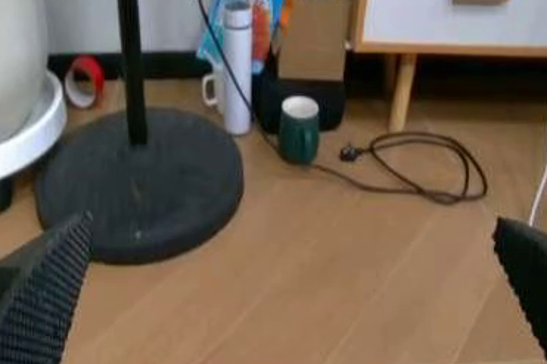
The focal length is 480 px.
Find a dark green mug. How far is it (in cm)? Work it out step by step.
Position in the image: (298, 130)
Edges: (279, 131), (319, 131)
Size in pixels = 319 - 279 = 40 px
Actual size ≈ 8.6 cm
Distance = focal length × actual size / size in pixels = 480 × 8.6 / 40 = 103.2 cm
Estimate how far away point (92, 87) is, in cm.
127.3
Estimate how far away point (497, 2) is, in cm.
100.7
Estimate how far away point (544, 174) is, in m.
1.037
